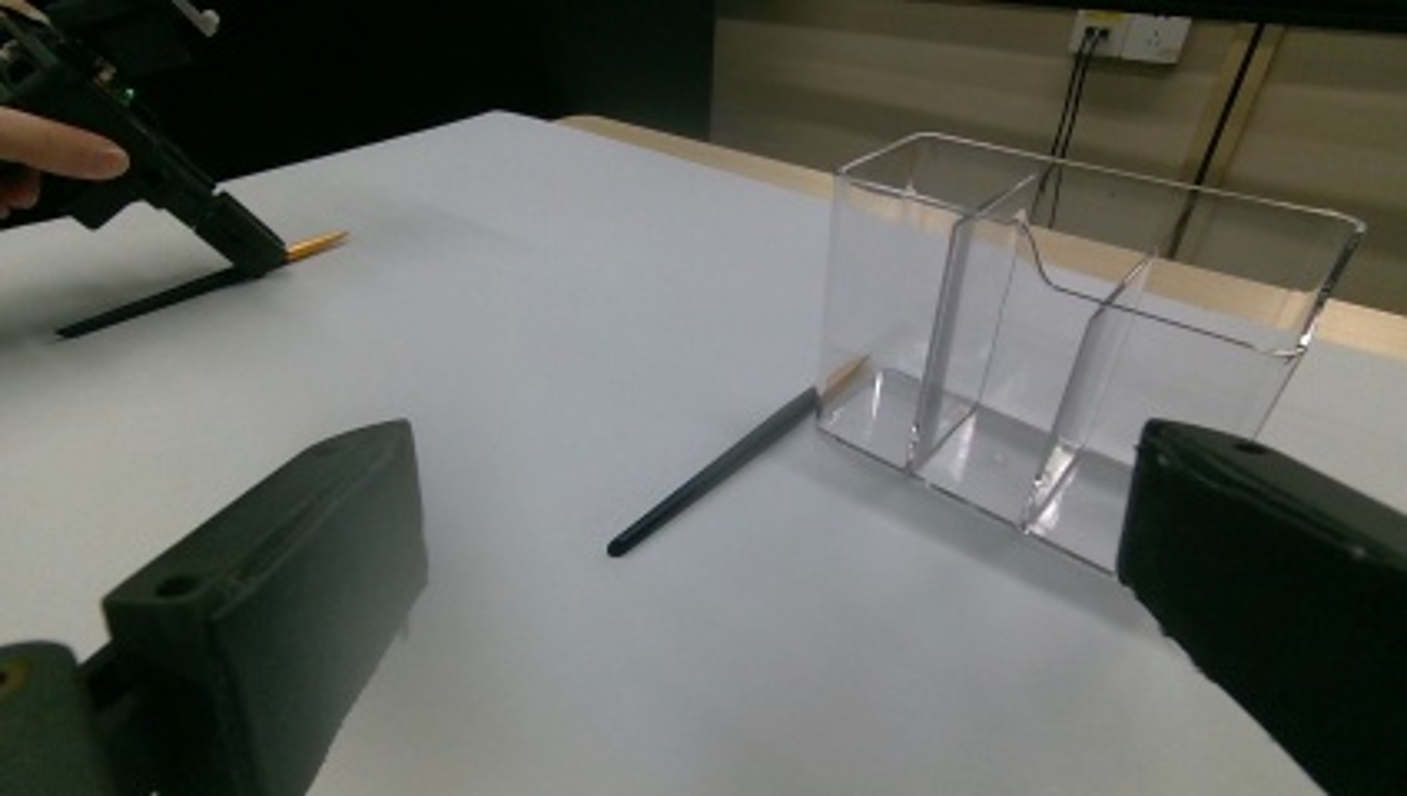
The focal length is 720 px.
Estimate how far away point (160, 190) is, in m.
0.334
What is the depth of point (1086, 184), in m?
0.226
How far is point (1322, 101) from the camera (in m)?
1.118
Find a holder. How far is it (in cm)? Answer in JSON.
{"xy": [1073, 300], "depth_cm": 18.6}
